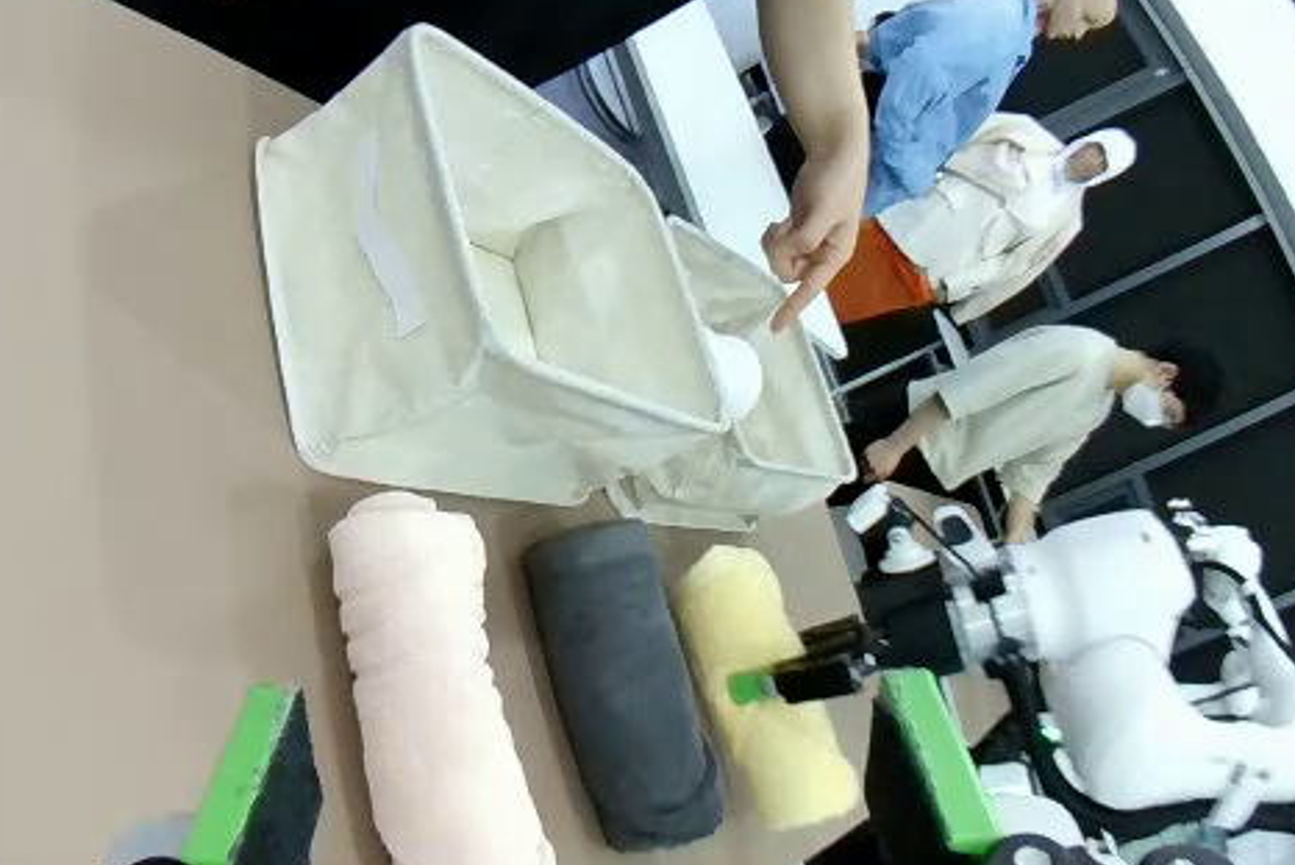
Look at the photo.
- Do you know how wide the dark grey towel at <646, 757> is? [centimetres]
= 8.0
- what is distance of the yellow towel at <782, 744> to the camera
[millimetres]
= 701
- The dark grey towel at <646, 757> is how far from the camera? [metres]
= 0.566
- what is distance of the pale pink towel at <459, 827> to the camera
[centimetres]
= 41.4
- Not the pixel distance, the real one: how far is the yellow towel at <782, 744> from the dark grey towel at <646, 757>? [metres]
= 0.178
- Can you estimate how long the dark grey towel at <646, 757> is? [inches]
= 7.7
